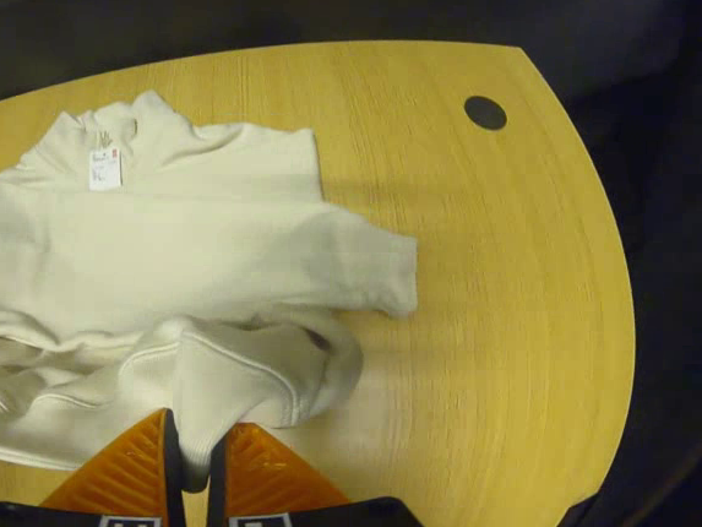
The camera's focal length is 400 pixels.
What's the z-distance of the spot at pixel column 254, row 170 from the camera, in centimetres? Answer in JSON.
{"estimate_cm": 37.1}

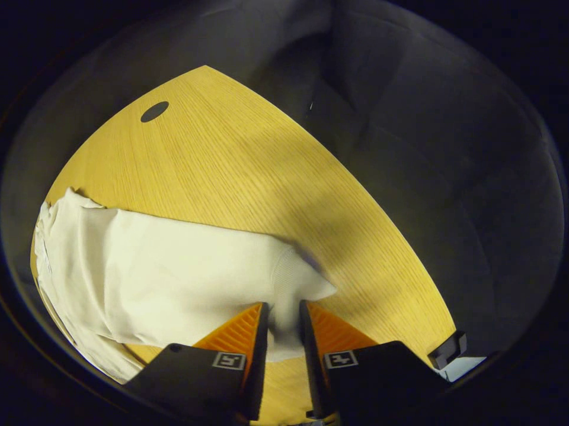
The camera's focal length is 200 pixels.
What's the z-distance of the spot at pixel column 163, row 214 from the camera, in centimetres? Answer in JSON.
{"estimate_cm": 15.5}

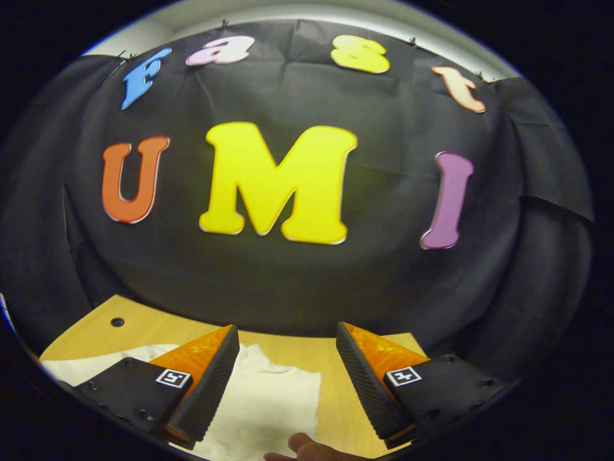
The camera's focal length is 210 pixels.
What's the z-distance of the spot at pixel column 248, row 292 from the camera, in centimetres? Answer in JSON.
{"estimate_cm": 49.9}

